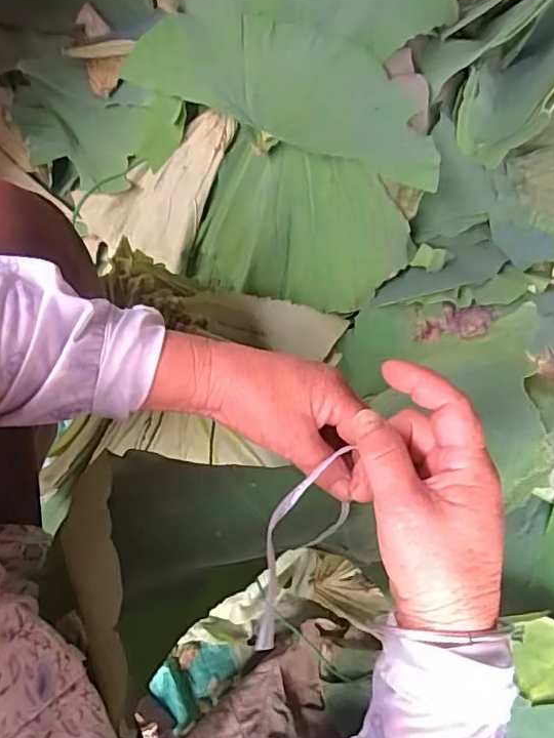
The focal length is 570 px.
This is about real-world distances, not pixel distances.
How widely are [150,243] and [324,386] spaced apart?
0.504 m

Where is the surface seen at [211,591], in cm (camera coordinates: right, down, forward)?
(-4.8, 16.2, 39.9)

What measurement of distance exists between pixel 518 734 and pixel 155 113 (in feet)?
2.768

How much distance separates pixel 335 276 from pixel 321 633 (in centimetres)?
42.4

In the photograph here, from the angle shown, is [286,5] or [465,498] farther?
[286,5]

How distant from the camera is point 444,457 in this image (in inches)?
10.63

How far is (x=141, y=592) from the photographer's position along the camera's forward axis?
36.8 cm

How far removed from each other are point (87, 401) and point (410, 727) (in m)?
0.225

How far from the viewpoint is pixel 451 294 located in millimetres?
693

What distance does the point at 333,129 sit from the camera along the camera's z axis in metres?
0.717

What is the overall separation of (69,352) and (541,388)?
0.341 meters

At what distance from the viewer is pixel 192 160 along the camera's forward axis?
75.7 cm

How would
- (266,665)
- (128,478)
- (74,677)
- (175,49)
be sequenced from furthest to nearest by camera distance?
(175,49)
(266,665)
(128,478)
(74,677)

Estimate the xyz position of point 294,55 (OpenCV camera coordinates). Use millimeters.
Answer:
(19, -391, 751)

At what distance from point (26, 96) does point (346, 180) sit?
0.544 m

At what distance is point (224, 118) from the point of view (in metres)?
0.732

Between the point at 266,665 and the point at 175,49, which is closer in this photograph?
the point at 266,665

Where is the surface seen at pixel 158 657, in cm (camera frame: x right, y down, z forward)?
(-8.0, 19.3, 36.5)

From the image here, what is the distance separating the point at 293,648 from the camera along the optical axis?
64.4 centimetres

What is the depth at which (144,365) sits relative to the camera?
31.1 cm

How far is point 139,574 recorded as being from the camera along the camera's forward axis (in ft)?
1.141

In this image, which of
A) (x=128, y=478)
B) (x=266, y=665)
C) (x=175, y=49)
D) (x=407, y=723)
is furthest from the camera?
(x=175, y=49)
